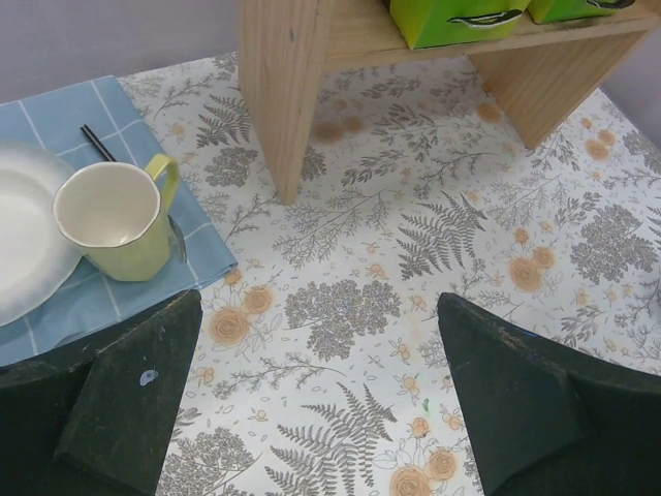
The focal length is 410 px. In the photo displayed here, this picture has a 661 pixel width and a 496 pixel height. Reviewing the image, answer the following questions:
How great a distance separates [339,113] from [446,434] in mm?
424

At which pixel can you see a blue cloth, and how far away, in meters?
[62, 114], 0.481 meters

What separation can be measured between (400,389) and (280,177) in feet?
0.875

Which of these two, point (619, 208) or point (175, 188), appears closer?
point (175, 188)

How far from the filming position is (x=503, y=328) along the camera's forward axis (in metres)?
0.105

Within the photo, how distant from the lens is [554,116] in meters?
0.549

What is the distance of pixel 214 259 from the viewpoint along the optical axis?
44.1 centimetres

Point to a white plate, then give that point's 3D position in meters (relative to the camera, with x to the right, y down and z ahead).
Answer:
(26, 238), at (-0.299, -0.014, 0.405)

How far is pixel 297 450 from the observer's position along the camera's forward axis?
384mm

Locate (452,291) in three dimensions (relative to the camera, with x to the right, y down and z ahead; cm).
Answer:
(15.5, 4.8, 48.1)

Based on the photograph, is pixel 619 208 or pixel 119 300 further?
pixel 619 208

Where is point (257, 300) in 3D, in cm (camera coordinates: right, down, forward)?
(-7.0, 5.2, 43.7)

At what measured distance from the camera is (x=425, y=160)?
557 millimetres

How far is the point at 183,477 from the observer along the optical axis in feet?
1.177

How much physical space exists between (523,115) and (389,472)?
20.43 inches

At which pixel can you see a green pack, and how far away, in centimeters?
(465, 19), 30.0 centimeters

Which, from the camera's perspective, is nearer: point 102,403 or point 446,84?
point 102,403

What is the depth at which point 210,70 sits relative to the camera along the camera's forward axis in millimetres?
558

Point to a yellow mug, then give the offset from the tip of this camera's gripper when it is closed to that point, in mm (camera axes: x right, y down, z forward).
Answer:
(119, 222), offset (-182, -44, 215)

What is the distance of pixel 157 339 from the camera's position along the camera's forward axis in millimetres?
112

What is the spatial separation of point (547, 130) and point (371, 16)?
0.364 metres
